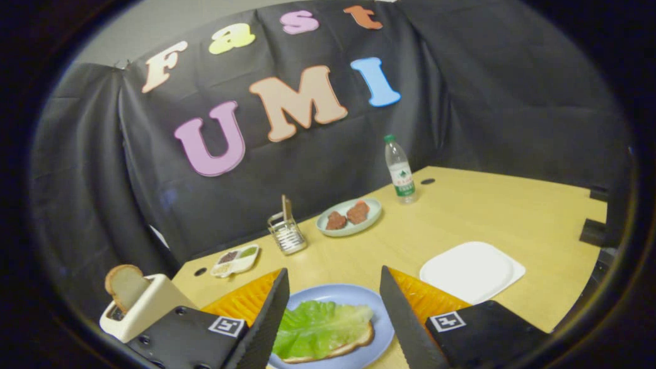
Point to the leafy greens. It may not be in the frame, in which case answer "unknown".
=> 319,328
Guess how far the worktop at 495,215 is from the lens. It may not be in the frame, in which case answer "unknown".
=> ~13.8 inches.
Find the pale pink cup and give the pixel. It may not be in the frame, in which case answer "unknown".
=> unknown
